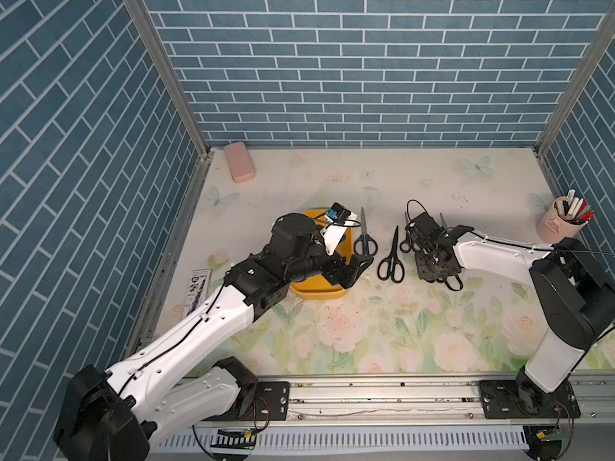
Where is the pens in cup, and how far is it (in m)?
(573, 208), 0.957 m
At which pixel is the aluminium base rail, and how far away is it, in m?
(607, 400), 0.777 m
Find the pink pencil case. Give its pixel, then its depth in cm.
(241, 167), 116.5 cm
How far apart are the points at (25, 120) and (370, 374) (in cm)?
81.1
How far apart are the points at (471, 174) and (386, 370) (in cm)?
66.2
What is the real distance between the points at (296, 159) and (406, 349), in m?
0.684
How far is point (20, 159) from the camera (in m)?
0.584
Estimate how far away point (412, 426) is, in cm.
72.8
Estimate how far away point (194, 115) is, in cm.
115.3
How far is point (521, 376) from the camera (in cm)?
67.4
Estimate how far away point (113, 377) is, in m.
0.414
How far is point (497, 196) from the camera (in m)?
1.121
